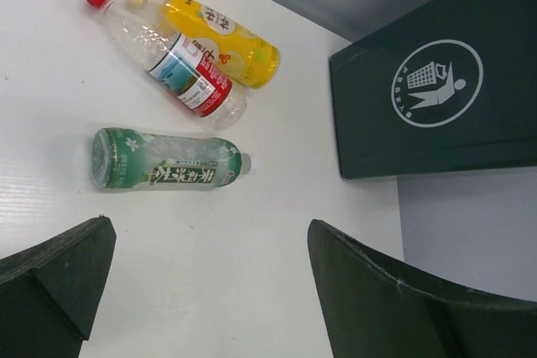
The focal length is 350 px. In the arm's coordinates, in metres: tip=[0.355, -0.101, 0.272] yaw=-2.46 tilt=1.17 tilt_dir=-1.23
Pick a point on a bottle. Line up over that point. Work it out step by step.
Bottle: pixel (139, 160)
Going straight down, the gripper lands at: (60, 234)
Error right in the image ≈ 0.056 m
Error up in the image ≈ 0.076 m
Image right, in the arm's axes = (cos(yaw), sin(yaw)) = (cos(-2.46), sin(-2.46)) = (-0.777, -0.630)
Image up, in the arm's axes = (-sin(yaw), cos(yaw)) = (0.630, -0.777)
Move = error right * image right + error up * image up = 0.056 * (-0.777, -0.630) + 0.076 * (0.630, -0.777) = (0.004, -0.094) m
New position = tip + move = (0.355, -0.101) + (0.004, -0.094) = (0.359, -0.195) m
Length of the move = sqrt(0.004^2 + (-0.094)^2) = 0.094 m
Lined up before the move (within 0.02 m)? 0.094 >= 0.02, so no
